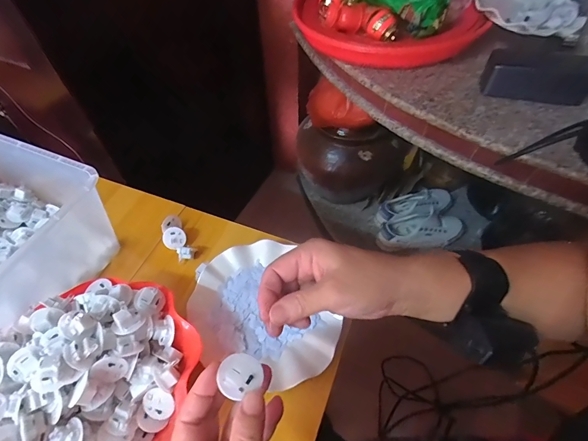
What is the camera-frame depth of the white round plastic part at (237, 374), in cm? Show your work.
Edge pixels: (239, 353), (239, 401)
Real span across the line of sight ≈ 3.5 cm
Apparent span = 401 − 353 = 48 px
Focal length ≈ 330 px
Distance from the camera = focal length × real span / apparent span = 330 × 3.5 / 48 = 24.1 cm
